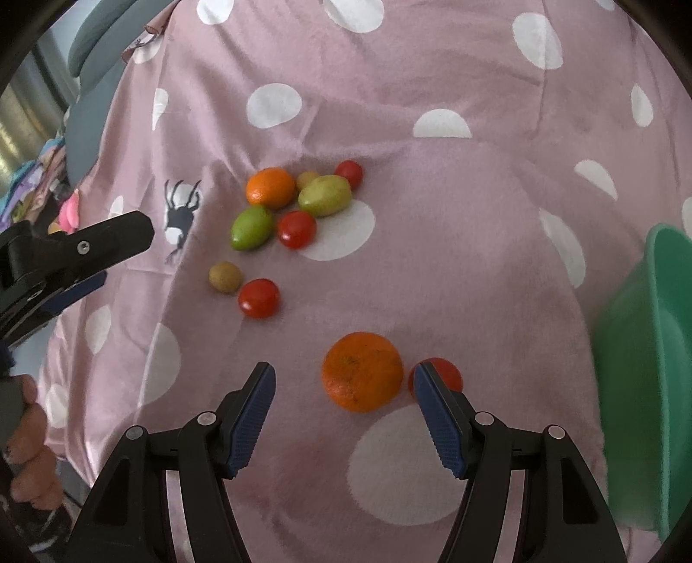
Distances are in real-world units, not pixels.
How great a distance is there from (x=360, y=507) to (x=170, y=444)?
3.47 inches

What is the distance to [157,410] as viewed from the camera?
0.448 feet

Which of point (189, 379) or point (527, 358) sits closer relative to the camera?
point (527, 358)

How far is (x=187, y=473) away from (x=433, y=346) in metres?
0.139

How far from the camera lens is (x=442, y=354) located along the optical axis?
14.7 cm

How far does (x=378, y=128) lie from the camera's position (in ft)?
0.810

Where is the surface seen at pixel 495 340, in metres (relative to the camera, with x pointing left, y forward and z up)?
(-0.091, 0.141, -0.027)

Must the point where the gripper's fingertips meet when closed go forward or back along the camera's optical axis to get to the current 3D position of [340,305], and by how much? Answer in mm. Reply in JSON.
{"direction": "forward", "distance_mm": 49}

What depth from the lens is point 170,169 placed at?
0.801ft

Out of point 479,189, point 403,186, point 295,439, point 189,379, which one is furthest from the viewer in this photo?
point 403,186

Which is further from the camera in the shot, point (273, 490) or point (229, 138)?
point (229, 138)

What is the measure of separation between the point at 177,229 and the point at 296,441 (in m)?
0.248

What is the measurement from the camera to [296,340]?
0.564 ft

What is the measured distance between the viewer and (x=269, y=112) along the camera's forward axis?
0.244 metres

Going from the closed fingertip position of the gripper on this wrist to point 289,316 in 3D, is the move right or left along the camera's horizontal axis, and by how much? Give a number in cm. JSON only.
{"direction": "left", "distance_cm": 3.9}

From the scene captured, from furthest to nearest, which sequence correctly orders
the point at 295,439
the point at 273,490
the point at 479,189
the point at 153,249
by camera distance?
the point at 153,249 > the point at 479,189 > the point at 295,439 > the point at 273,490

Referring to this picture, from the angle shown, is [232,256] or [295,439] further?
[232,256]

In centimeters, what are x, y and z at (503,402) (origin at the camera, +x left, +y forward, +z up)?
(-8.8, 12.0, -5.9)

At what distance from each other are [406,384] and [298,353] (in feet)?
0.231

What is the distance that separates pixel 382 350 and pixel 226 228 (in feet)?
0.626

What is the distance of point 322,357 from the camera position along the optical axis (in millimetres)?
163

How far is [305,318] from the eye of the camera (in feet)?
0.587

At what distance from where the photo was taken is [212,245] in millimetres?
217

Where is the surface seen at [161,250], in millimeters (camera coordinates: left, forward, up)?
(211, 250, 53)

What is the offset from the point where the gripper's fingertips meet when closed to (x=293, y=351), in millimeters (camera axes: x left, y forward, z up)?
(34, 39, 1)

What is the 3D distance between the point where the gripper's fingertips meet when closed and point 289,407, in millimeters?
51

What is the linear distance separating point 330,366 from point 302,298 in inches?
2.87
